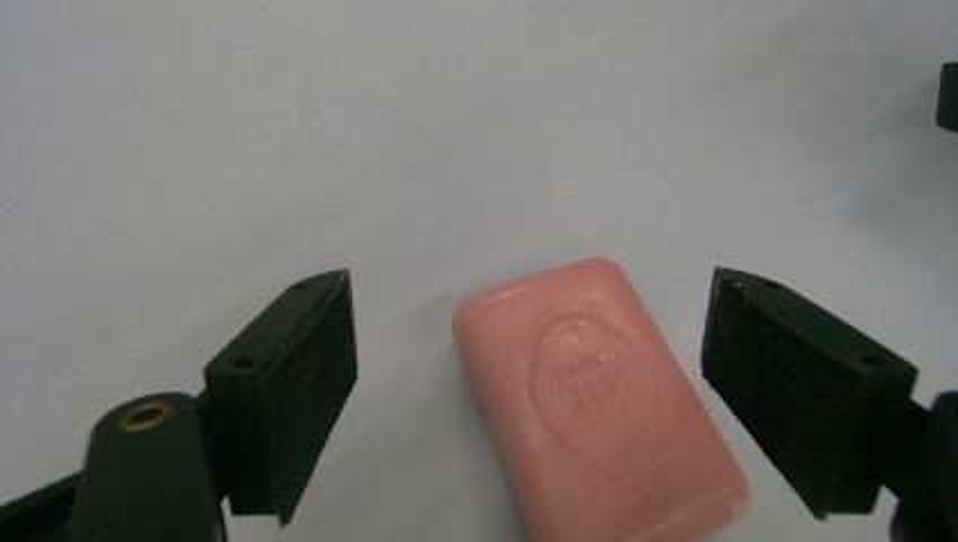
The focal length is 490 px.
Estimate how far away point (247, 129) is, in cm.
20.0
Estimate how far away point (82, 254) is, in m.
0.169
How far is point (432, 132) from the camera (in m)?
0.203
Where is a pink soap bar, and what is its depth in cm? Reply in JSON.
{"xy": [624, 468], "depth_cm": 11.5}
